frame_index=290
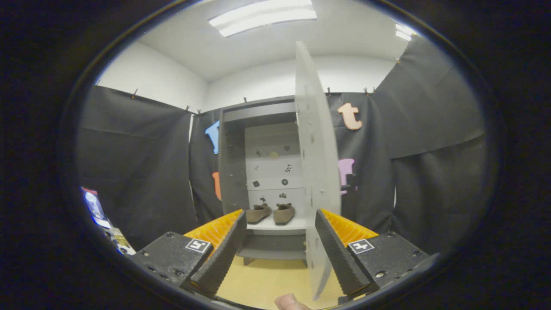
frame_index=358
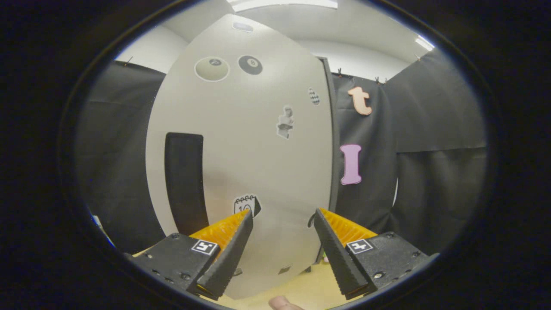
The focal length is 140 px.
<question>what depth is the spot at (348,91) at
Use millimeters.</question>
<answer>869 millimetres.</answer>
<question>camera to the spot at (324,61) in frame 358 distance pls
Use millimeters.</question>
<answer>352 millimetres.</answer>
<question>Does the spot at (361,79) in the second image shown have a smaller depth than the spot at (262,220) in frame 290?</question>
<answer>No.</answer>
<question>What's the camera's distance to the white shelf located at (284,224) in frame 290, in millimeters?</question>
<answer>554 millimetres.</answer>
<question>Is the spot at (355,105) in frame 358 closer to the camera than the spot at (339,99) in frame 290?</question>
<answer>Yes.</answer>
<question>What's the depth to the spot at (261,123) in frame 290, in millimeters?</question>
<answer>752 millimetres.</answer>
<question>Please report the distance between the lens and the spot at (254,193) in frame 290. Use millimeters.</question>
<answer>802 millimetres.</answer>
